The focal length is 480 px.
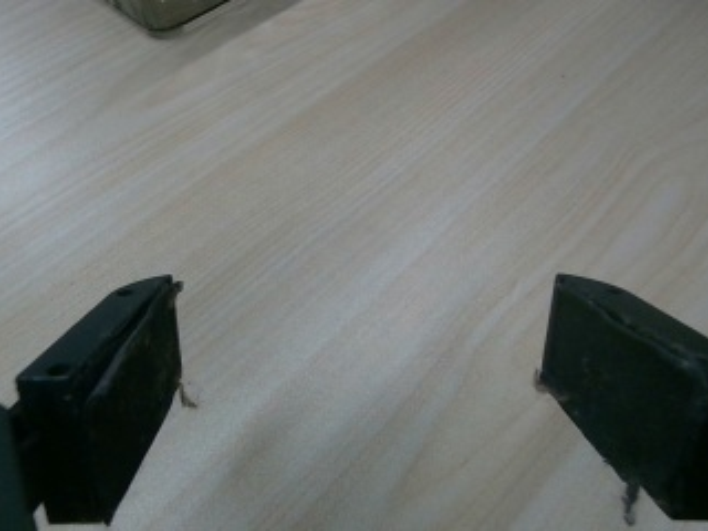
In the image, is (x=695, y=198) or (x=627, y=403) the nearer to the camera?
(x=627, y=403)

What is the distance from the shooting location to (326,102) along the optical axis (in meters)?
0.200

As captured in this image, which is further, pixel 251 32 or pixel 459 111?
pixel 251 32

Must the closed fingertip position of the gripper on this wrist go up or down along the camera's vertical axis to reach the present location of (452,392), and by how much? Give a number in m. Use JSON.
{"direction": "down", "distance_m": 0.028}

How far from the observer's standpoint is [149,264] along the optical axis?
0.157 m

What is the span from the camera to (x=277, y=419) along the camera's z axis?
0.425 ft

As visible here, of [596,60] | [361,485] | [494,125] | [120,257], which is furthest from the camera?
[596,60]

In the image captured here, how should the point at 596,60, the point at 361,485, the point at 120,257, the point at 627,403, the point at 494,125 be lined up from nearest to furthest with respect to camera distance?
1. the point at 627,403
2. the point at 361,485
3. the point at 120,257
4. the point at 494,125
5. the point at 596,60

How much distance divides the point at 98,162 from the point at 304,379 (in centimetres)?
12.2

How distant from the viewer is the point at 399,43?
22.3 centimetres

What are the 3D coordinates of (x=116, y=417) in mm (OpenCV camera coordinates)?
(-35, 22, 69)

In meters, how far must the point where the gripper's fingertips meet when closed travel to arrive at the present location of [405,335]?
0.035

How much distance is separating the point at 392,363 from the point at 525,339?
0.040m

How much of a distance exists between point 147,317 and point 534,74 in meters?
0.194

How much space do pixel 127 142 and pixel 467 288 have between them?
0.144 meters

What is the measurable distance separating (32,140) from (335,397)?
16.5 cm

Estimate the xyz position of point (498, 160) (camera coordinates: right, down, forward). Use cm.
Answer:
(5.4, -3.9, 18.2)

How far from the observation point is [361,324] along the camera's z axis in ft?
0.477

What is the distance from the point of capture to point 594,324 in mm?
84

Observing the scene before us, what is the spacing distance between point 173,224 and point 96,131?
0.065 metres

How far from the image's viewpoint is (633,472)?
0.077m

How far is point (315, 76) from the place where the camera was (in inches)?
8.28

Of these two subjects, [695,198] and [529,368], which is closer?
[529,368]

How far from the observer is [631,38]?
0.224 m

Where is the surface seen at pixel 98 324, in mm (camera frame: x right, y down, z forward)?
(-41, 9, 74)

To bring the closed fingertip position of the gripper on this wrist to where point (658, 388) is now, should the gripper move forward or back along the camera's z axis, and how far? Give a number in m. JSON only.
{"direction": "back", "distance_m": 0.043}

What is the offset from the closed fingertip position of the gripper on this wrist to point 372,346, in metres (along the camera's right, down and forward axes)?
(0.003, 0.016, 0.028)
